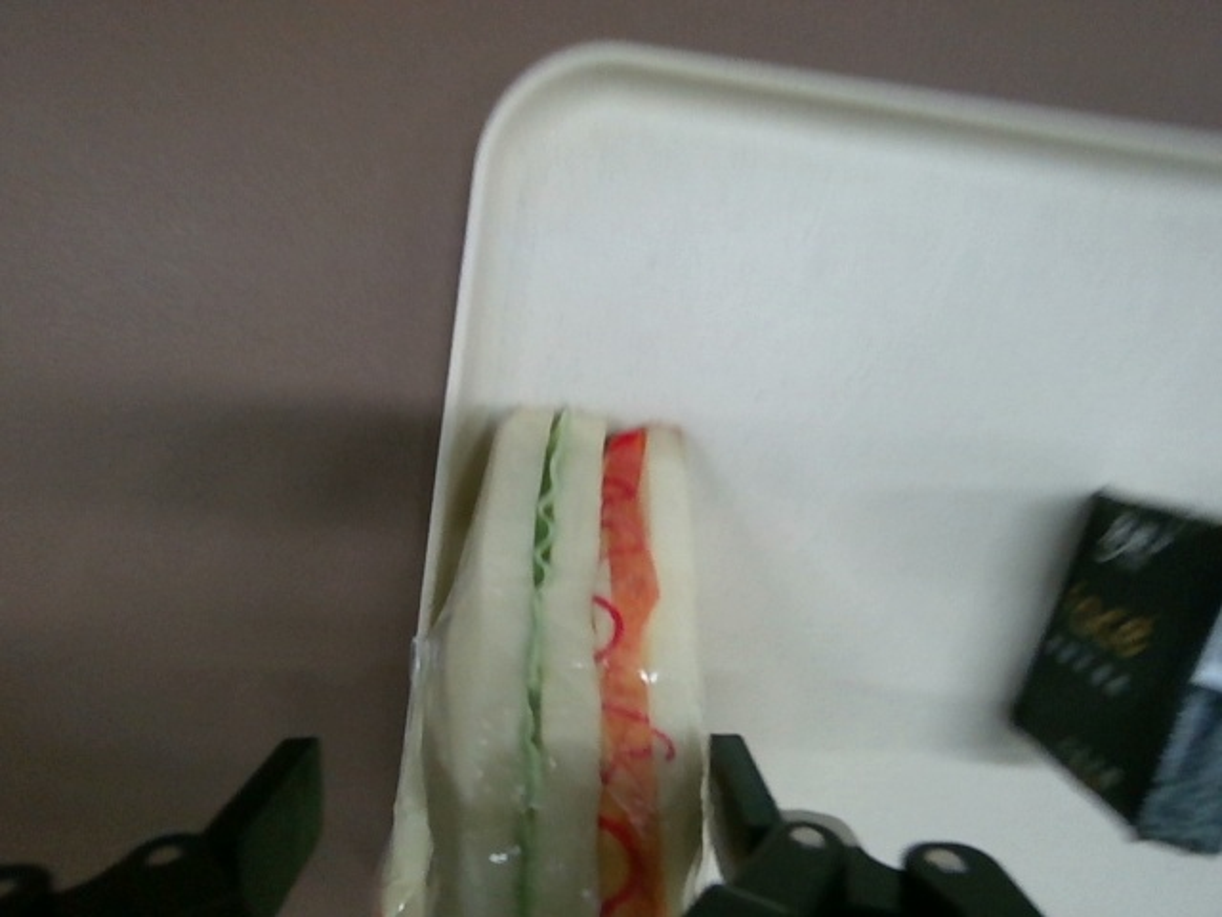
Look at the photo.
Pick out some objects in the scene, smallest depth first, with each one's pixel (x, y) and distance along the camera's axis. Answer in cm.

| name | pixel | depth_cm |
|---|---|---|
| wrapped sandwich | [554, 761] | 13.8 |
| black box | [1123, 684] | 17.9 |
| white tray | [900, 341] | 20.7 |

